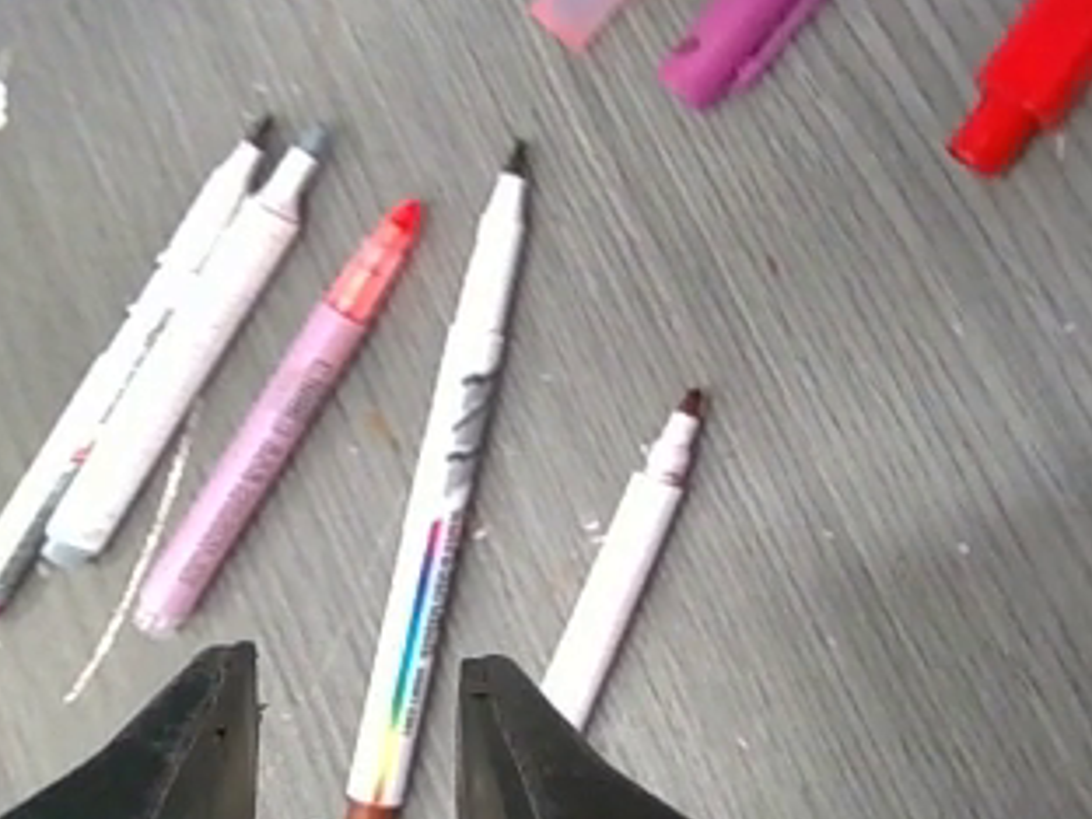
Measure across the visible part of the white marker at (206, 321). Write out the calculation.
Physical span ~ 11.1 cm
Edge pixels: (56, 565), (324, 130)
Apparent span = sqrt((324 - 56)**2 + (565 - 130)**2) = 511 px
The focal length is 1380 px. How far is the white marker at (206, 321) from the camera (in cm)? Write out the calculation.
Distance = focal length * physical span / apparent span = 1380 * 11.1 / 511 = 30.0 cm
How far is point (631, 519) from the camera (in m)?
0.240
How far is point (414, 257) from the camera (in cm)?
27.0
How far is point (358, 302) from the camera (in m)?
0.269
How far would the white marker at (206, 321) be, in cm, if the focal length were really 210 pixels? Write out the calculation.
Distance = focal length * physical span / apparent span = 210 * 11.1 / 511 = 4.6 cm
